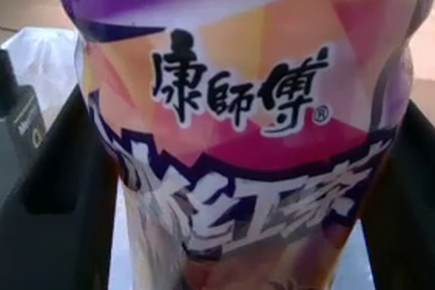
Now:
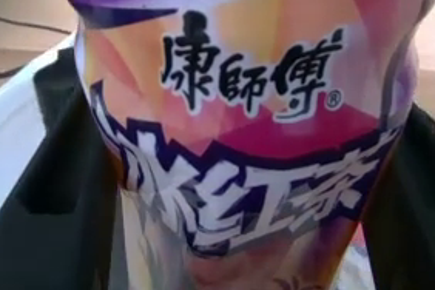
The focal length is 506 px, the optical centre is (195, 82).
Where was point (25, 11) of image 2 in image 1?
[12, 20]
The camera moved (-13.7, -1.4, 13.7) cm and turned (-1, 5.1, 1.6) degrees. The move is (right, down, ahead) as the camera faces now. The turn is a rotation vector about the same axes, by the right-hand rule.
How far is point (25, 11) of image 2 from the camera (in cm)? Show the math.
Match in image 1: (12, 20)
Lens distortion: small
Without the rotation = (12, 20) rotated by (1, -5.1, -1.6) degrees = (-43, 14)
Shift in x = -43 - 25 = -68 px
Pixels from centre = -43 - 195 = -238 px
Depth = (focal length × move right - pixels from centre × move ahead) / shift = (506 × (-13.7) - (-238) × 13.7) / (-68) = (-6932.2 - (-3260.6)) / (-68) = -3671.6 / (-68) = 54.0 cm
